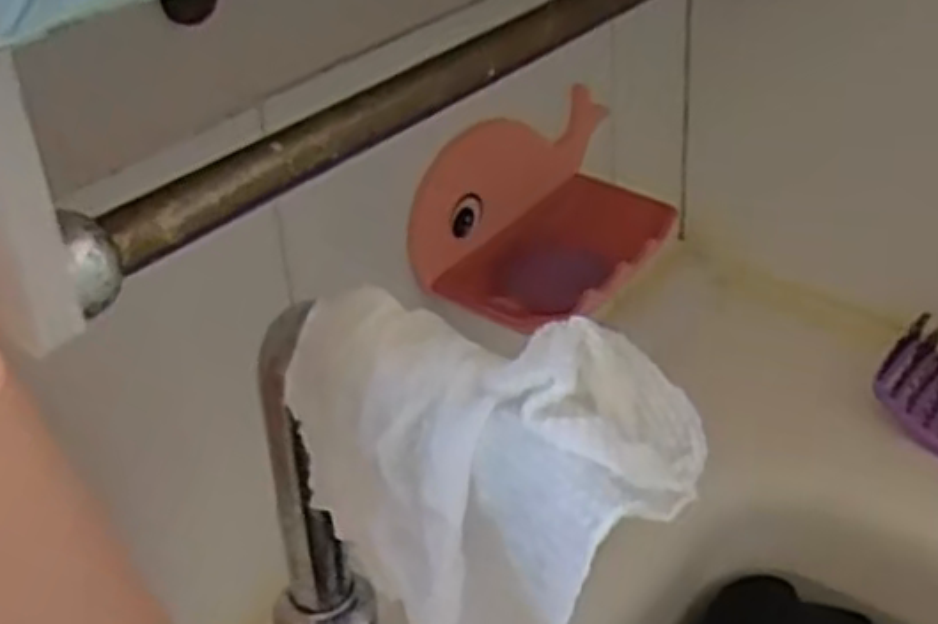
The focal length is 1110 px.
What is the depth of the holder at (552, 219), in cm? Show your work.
Opposite edges: (407, 253), (607, 112)
Physical size ≈ 12.9 cm
Size in the image = √((607 − 407)² + (253 − 112)²) = 245 px
Depth = focal length × physical size ÷ size in the image = 1110 × 12.9 ÷ 245 = 58.4 cm
